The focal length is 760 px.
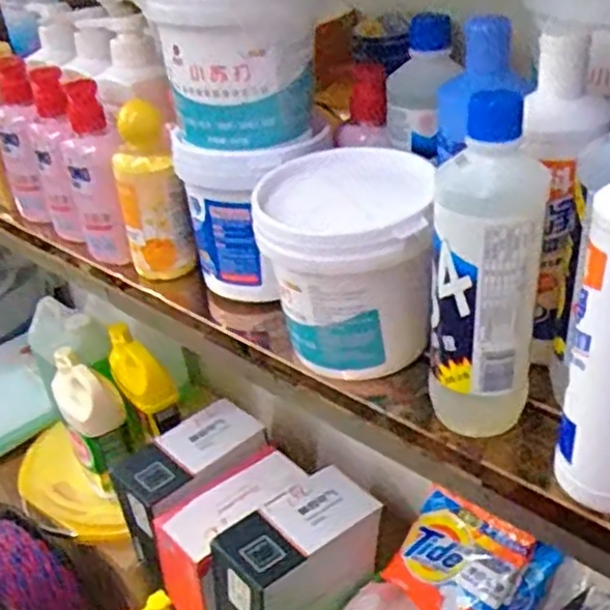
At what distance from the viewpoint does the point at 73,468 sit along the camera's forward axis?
119.3 cm

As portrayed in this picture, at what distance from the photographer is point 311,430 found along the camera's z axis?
1104 mm

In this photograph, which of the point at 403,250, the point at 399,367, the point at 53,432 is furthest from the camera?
the point at 53,432

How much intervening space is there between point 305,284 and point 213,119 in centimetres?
14.8

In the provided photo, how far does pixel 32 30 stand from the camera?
765mm

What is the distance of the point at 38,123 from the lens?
72.2cm

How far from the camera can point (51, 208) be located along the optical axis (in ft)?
2.514

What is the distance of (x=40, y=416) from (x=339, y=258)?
2.983 feet

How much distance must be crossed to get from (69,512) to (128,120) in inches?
27.88

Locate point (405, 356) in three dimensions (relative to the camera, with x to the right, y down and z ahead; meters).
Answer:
(0.071, 0.037, 0.533)

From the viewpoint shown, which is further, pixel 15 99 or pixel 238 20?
pixel 15 99

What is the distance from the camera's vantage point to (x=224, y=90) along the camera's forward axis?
1.766 ft

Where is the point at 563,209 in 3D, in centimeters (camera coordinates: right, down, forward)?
(15.6, -5.7, 45.7)

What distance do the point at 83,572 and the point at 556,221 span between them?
0.896 meters

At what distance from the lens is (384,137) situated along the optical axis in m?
0.599

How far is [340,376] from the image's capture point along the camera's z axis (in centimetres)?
53.7

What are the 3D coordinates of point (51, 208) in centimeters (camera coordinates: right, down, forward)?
(-25.3, -9.6, 76.6)

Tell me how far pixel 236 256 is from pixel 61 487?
2.278ft

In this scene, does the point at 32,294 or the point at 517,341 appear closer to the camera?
the point at 517,341

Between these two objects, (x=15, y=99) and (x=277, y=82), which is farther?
(x=15, y=99)

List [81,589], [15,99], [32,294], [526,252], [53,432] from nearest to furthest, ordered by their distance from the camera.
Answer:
[526,252]
[15,99]
[81,589]
[53,432]
[32,294]

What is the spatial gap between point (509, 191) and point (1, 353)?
1181 millimetres

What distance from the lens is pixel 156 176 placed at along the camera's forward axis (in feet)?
2.023
